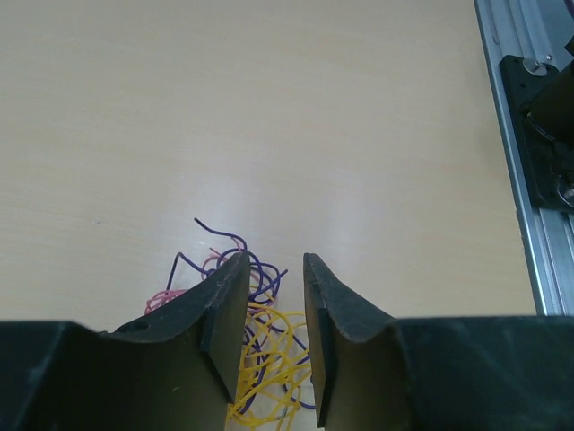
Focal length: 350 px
Measured from the camera, the spot at column 59, row 221 sits behind the spot at column 557, row 356 by 203 millimetres.
When the spot at column 539, row 68 and the spot at column 348, row 410 are compared by distance to the camera, the closer is the spot at column 348, row 410.
Straight-line distance, the spot at column 308, row 411 to the spot at column 59, row 221: 204 millimetres.
The real-world distance between the spot at column 557, row 356 and the spot at column 348, row 410 is approximately 32 millimetres.
The image puts the spot at column 381, row 88 at a depth of 349 millimetres.
Looking at the spot at column 439, row 249 and the spot at column 308, row 411, the camera sits closer to the spot at column 308, row 411.
A string stretched from the spot at column 439, row 249 to the spot at column 381, row 88 would measure 172 millimetres.
